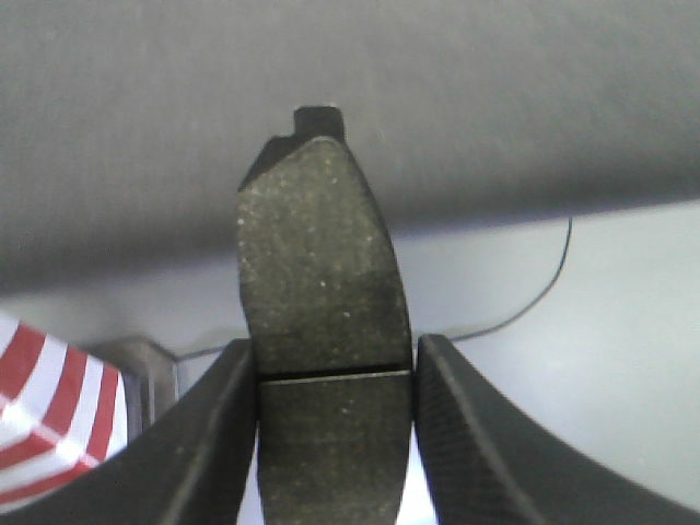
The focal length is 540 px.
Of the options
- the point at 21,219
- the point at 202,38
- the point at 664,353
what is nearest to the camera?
the point at 21,219

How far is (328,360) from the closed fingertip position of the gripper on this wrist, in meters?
0.008

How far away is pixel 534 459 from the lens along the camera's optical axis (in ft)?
0.237

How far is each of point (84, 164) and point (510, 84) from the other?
37.1 cm

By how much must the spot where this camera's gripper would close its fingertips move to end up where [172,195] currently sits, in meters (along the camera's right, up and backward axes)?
(-0.122, 0.063, -0.280)

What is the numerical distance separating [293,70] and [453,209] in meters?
0.190

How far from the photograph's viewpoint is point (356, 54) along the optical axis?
1.649 feet

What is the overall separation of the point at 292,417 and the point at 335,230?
4.1cm

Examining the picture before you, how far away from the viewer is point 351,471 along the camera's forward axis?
0.118 meters

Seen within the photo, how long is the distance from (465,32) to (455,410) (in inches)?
20.13

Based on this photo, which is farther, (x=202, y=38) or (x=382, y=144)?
(x=202, y=38)

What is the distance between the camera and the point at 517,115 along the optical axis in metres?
0.480

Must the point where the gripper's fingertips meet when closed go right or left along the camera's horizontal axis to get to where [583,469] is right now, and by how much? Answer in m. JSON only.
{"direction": "right", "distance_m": 0.032}

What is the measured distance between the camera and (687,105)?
0.504 m

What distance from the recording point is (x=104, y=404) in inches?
32.51

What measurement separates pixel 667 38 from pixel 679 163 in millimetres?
168

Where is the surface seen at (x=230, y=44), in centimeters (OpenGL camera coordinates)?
(-9.7, 17.8, -49.4)

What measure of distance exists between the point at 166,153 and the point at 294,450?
34.7cm

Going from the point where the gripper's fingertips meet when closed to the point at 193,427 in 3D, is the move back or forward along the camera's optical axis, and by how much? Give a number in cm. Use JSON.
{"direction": "back", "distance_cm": 3.9}

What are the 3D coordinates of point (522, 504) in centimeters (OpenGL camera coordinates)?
(2.1, -3.0, -6.1)

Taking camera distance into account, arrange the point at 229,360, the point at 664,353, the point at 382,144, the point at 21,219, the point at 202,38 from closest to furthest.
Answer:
the point at 229,360 → the point at 21,219 → the point at 382,144 → the point at 202,38 → the point at 664,353

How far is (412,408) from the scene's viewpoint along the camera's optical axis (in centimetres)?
11.7

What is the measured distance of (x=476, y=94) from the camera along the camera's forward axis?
0.489 metres

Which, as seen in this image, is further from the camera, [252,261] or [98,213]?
[98,213]

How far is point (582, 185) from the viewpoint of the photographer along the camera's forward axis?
45.3 centimetres

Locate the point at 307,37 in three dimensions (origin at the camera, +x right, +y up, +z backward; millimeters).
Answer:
(-27, 189, -508)

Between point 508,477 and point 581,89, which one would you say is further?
point 581,89
